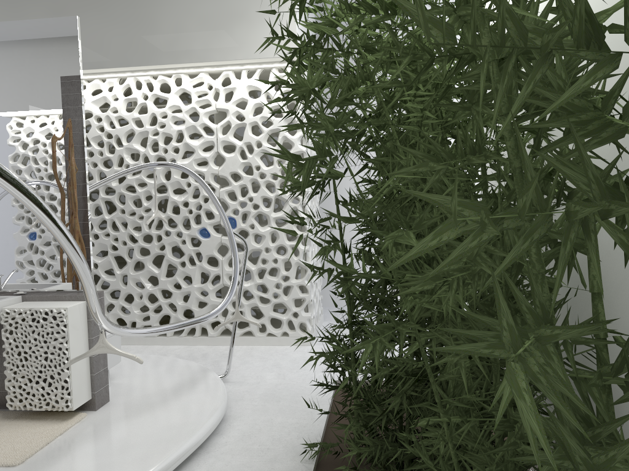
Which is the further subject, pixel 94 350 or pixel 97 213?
pixel 97 213

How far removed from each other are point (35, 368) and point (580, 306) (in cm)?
338

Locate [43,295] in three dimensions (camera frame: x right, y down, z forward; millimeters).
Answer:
(-1958, 433, 3941)

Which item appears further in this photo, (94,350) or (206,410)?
(206,410)

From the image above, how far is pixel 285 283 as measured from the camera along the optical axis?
20.2 feet

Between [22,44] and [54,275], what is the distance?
5.58ft

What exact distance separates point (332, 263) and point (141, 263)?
5.64 m

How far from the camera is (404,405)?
2.48m

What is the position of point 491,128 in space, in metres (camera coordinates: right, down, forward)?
(0.17, -0.10, 0.53)

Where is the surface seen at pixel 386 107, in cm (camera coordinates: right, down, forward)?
(27, -49, 207)

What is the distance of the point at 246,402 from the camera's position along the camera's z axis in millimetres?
4438

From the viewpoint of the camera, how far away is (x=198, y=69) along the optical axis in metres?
6.05

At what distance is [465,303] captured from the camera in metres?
1.12

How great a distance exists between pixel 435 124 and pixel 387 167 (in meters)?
0.27

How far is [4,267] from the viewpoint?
409cm

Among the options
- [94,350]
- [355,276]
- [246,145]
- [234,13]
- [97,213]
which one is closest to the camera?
[355,276]

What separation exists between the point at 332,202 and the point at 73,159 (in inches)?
187

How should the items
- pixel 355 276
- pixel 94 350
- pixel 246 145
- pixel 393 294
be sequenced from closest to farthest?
pixel 355 276, pixel 94 350, pixel 393 294, pixel 246 145

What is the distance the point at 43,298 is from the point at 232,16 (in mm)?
3384

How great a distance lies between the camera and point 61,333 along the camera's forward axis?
365cm

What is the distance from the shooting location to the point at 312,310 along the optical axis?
6296 mm

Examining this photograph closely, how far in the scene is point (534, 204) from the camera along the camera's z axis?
2.02ft

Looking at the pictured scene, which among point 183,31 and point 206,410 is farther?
point 183,31
